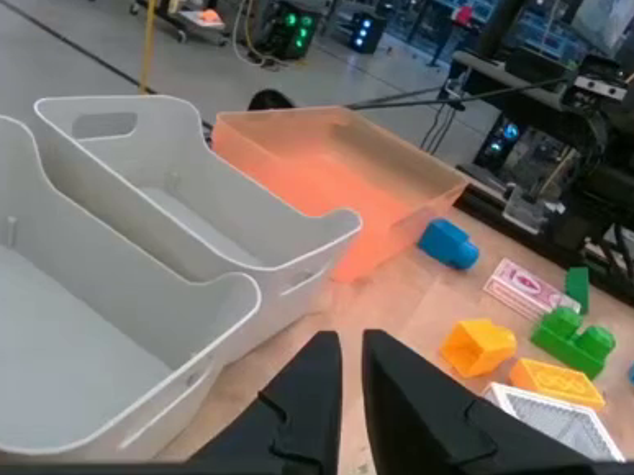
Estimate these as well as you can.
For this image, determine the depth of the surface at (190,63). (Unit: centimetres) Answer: About 373.8 cm.
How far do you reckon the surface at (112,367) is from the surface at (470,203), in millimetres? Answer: Somewhere around 561 mm.
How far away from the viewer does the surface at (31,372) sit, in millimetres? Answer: About 252 mm from the camera.
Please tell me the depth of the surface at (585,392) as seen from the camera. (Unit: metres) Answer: Estimated at 0.409 m.
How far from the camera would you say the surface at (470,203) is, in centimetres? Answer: Roughly 72.3 cm.
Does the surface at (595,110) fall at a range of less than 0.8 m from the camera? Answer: yes
